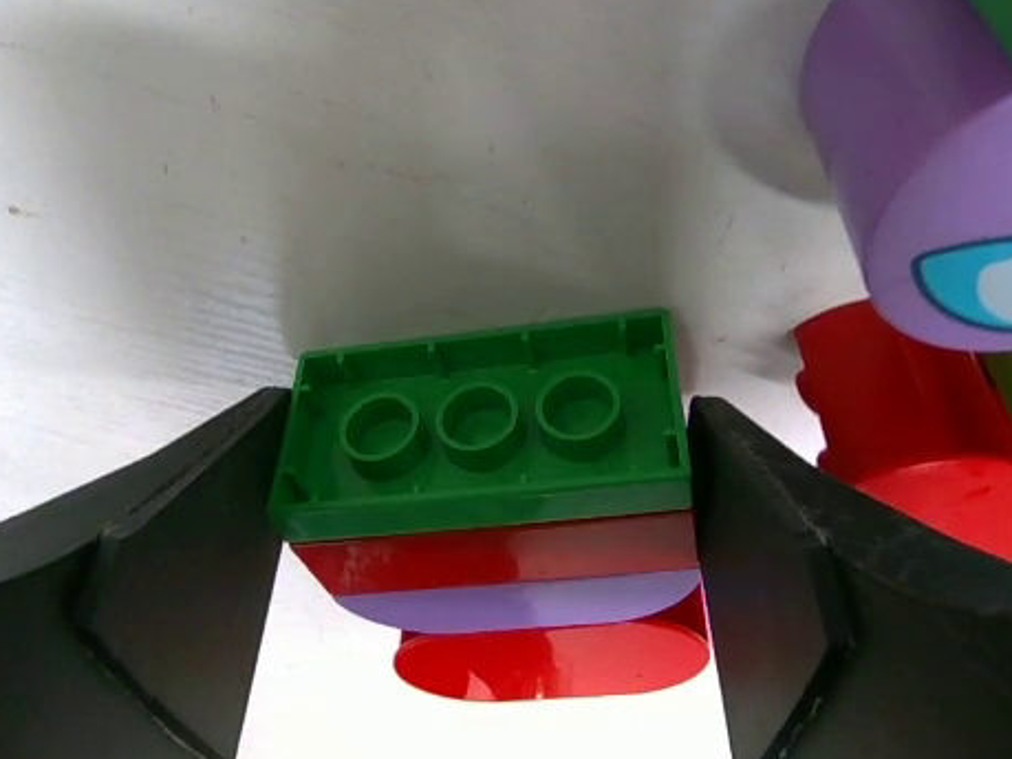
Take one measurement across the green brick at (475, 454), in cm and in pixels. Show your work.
Real size ≈ 3.0 cm
Edges: (465, 336), (482, 525)
Size in pixels = √((482 − 465)² + (525 − 336)²) = 190 px
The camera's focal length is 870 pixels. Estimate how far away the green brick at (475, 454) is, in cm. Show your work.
Depth = focal length × real size / size in pixels = 870 × 3.0 / 190 = 13.7 cm
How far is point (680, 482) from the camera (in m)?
0.120
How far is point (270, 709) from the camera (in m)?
0.288
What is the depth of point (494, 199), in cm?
12.3
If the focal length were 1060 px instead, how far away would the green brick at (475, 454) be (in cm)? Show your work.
Depth = focal length × real size / size in pixels = 1060 × 3.0 / 190 = 16.7 cm
